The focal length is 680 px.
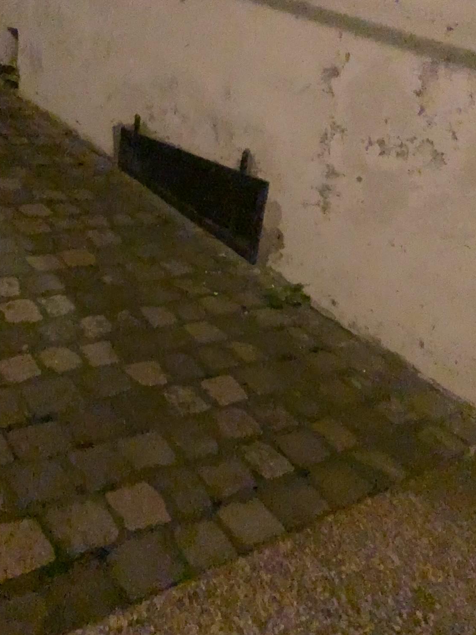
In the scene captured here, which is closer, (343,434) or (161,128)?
(343,434)

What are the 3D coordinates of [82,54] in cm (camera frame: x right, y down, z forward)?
(-60, -101, 257)

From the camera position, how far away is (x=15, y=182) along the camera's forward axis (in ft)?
7.08

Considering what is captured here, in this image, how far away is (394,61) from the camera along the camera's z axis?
1529 millimetres

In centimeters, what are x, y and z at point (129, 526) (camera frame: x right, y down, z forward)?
(-17, 33, 108)

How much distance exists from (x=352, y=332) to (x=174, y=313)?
0.47m

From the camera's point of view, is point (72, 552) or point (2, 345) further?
point (2, 345)

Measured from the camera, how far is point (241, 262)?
200cm

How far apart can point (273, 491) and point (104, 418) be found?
1.14 feet

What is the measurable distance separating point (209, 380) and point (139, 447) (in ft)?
0.89

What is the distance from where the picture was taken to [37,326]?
1505 millimetres

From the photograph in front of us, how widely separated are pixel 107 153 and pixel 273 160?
2.97 ft

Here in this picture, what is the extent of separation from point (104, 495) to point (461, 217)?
941 millimetres

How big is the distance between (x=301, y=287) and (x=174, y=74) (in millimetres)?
842

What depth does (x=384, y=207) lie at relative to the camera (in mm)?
1637

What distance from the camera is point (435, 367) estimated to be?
1.62 meters

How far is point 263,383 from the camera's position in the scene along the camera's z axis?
58.8 inches

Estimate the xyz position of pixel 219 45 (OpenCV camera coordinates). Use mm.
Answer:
(-55, -798, 1973)

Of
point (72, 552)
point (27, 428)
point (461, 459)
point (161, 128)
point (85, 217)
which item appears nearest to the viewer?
point (72, 552)

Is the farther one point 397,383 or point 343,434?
point 397,383

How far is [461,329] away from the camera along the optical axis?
60.6 inches

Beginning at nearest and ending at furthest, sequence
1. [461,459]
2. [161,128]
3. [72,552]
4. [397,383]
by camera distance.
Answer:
[72,552] → [461,459] → [397,383] → [161,128]

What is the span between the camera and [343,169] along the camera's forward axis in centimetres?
171
